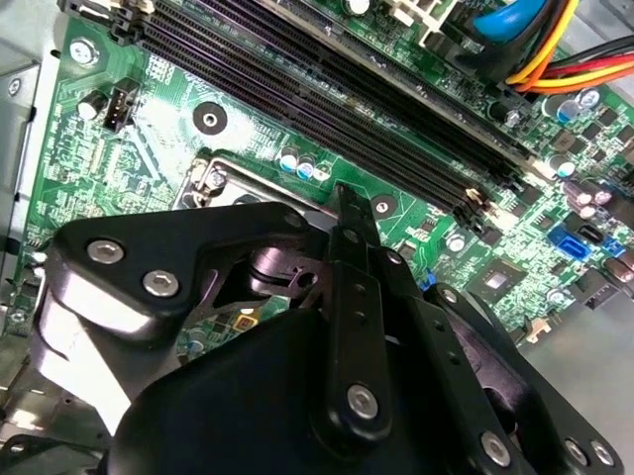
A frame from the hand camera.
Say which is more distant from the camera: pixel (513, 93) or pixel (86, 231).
pixel (513, 93)
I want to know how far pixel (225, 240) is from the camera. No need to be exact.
9 centimetres
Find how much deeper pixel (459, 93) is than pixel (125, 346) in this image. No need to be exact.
7 centimetres
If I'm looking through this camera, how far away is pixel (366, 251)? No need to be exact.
12 centimetres
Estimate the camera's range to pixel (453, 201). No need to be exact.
16 centimetres
